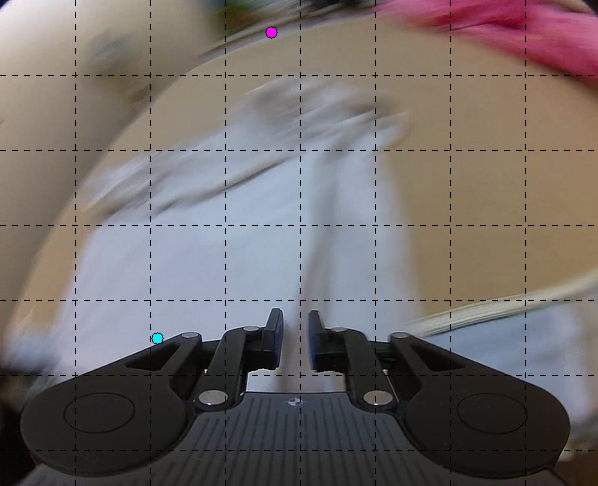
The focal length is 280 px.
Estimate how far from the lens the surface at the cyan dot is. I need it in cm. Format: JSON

{"estimate_cm": 22.9}

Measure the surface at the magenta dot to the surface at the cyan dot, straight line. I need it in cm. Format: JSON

{"estimate_cm": 215.4}

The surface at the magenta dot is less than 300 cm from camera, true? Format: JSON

{"estimate": true}

